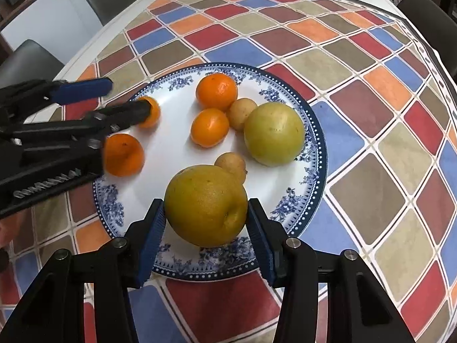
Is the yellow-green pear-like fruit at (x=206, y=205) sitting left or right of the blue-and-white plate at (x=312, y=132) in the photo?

left

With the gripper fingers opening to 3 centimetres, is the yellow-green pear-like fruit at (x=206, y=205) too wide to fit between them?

Yep

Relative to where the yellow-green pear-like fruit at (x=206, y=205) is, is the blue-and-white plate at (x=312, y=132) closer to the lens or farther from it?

farther

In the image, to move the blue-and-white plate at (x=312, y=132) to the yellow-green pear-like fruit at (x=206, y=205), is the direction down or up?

down

